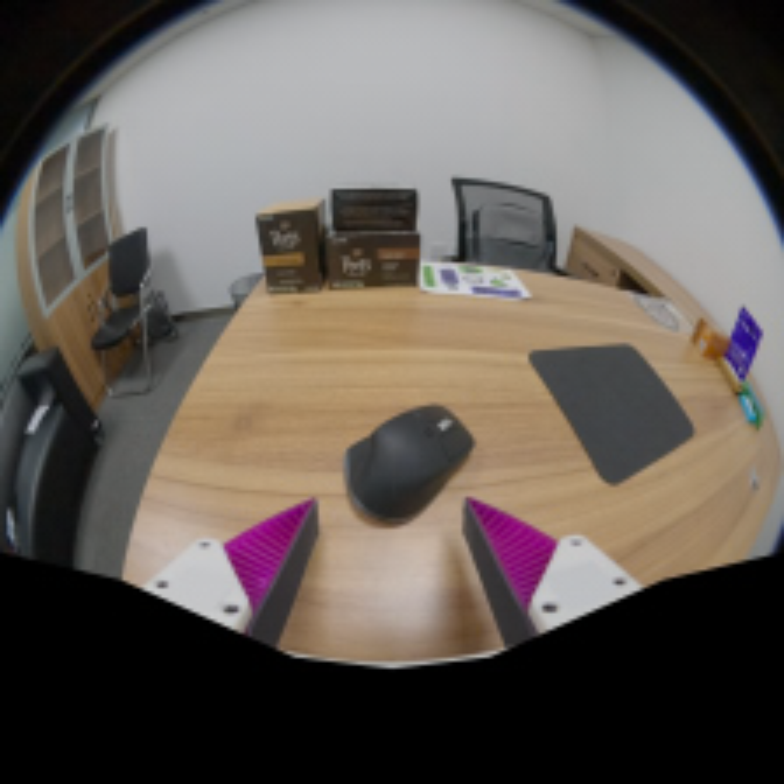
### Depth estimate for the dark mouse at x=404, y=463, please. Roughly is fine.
around 8 inches

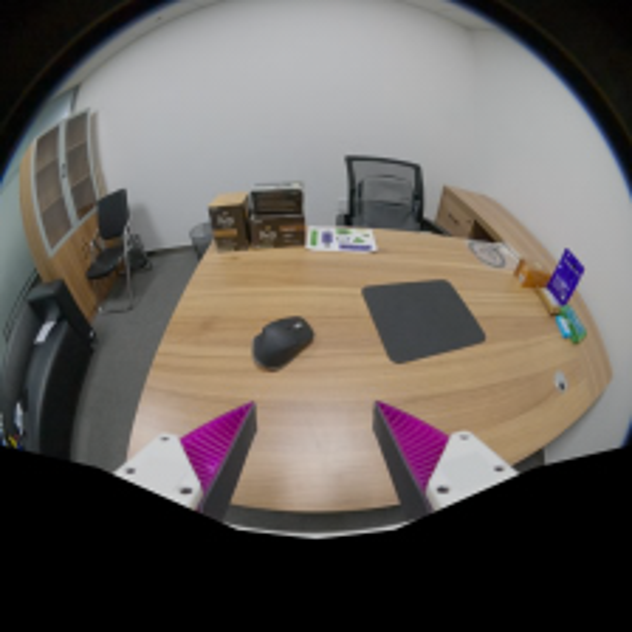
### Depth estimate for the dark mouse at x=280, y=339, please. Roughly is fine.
around 16 inches

